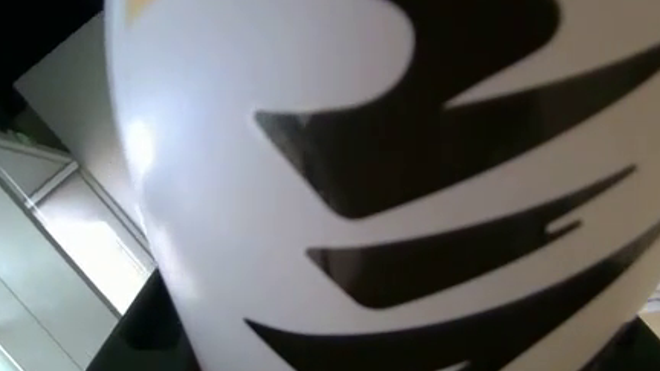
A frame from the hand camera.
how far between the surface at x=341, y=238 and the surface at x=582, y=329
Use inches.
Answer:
1.3
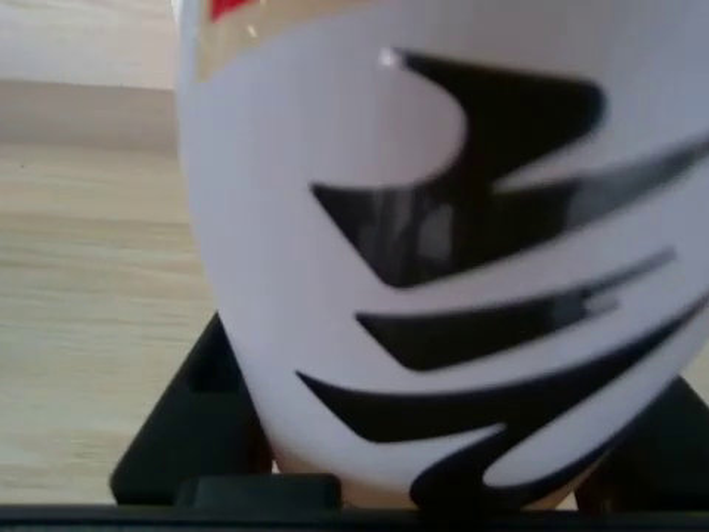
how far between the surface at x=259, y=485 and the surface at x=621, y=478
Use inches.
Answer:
2.1
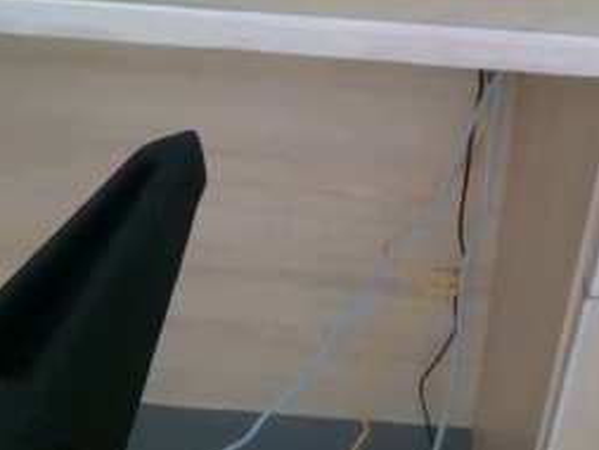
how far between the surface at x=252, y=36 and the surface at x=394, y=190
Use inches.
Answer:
23.4
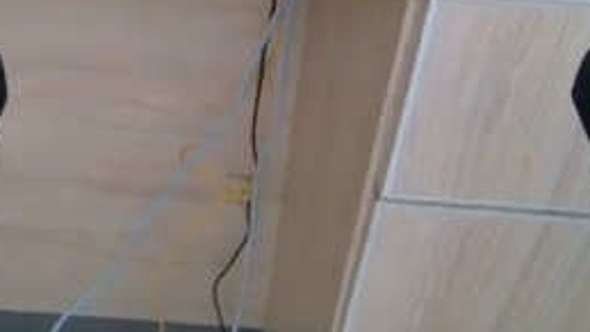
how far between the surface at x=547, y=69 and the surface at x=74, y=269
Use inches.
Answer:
36.7
